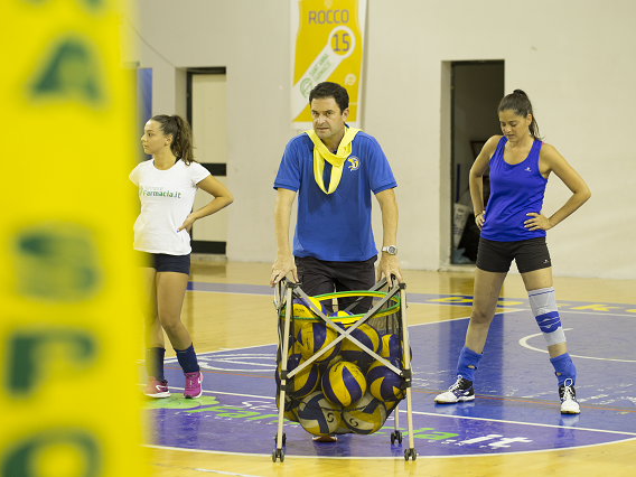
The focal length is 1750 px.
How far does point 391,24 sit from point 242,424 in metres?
23.0

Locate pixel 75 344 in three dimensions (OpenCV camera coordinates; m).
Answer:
(-0.15, 0.07, 1.11)

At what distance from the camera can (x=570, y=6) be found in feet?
97.4

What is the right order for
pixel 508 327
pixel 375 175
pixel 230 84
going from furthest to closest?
pixel 230 84 → pixel 508 327 → pixel 375 175

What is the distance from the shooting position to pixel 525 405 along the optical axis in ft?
37.4

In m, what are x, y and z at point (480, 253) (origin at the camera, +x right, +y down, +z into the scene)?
(1.07, 0.10, 11.54)

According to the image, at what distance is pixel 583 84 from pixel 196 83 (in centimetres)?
1028

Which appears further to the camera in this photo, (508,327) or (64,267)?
(508,327)

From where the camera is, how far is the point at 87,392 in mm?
1103

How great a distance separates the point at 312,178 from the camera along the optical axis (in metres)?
9.52

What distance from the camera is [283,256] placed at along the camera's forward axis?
29.0ft

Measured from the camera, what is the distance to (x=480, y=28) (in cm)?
3118

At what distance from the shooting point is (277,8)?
34757mm

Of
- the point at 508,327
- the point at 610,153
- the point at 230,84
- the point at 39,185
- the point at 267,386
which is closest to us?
the point at 39,185

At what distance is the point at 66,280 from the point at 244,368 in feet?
43.4

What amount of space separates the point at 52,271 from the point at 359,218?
8490 mm

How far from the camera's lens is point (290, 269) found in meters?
8.93

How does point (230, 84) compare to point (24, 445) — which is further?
point (230, 84)

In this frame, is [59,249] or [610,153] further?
[610,153]

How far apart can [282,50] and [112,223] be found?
33837mm

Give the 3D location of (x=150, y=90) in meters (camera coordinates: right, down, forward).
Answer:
(-3.52, -3.12, 36.93)

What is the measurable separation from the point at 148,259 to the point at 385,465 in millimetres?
3437

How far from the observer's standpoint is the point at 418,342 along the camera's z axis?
16.9 m
